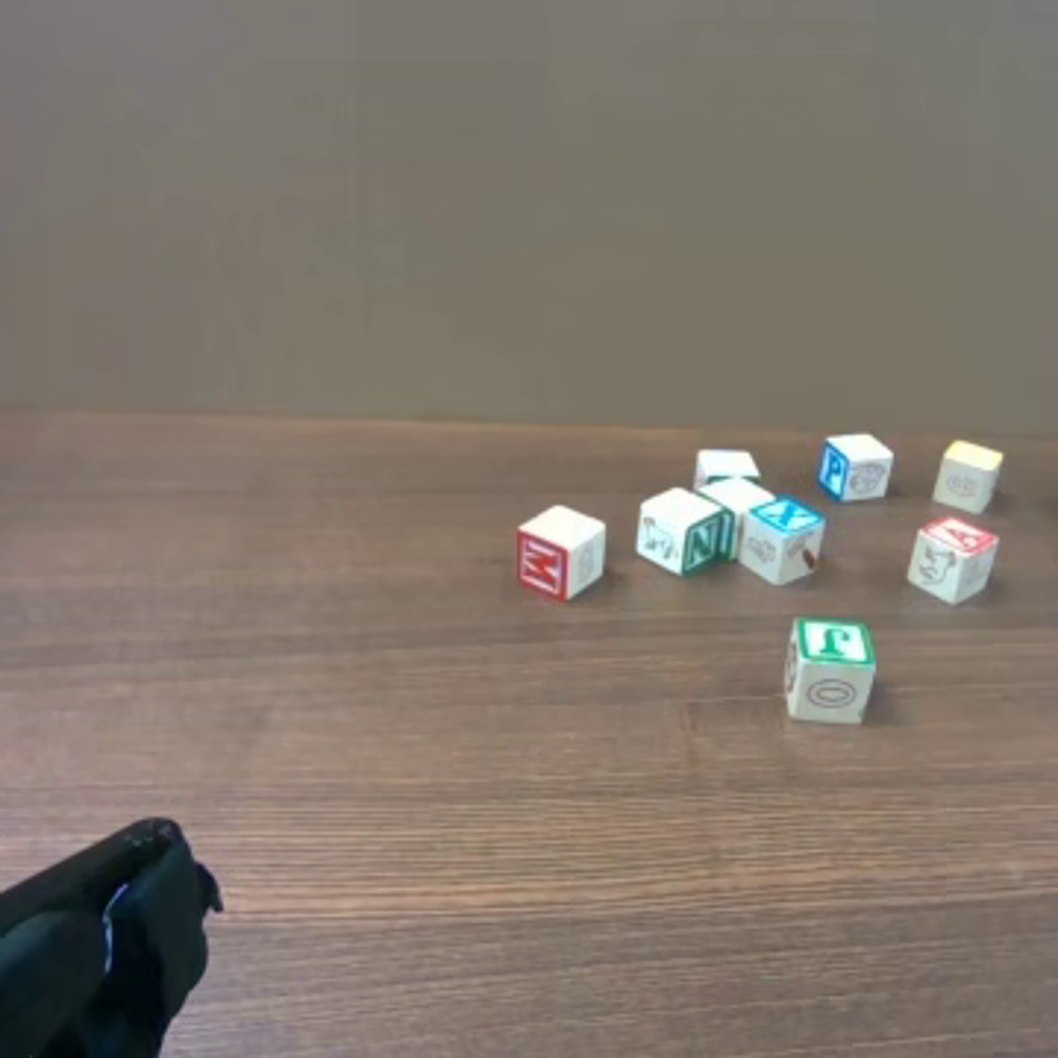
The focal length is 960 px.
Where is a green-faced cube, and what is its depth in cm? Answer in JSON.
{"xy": [833, 668], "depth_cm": 37.4}
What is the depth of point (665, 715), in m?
0.382
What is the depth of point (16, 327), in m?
0.551
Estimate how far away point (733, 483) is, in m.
0.499
